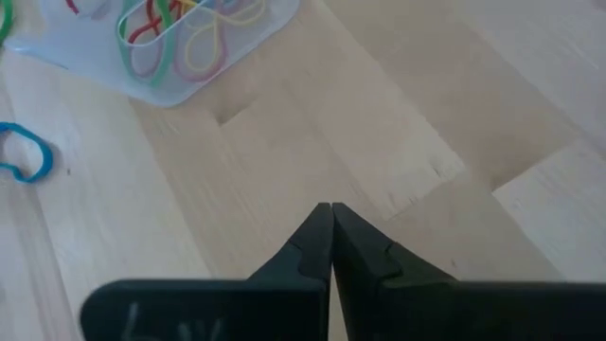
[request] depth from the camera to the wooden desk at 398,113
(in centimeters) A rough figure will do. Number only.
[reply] 16
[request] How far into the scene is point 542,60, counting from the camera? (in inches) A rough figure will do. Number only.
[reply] 6
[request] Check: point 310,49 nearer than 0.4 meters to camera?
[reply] yes
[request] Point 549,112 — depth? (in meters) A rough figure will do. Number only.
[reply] 0.14
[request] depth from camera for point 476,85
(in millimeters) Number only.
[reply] 151
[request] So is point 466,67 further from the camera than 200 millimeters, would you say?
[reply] no
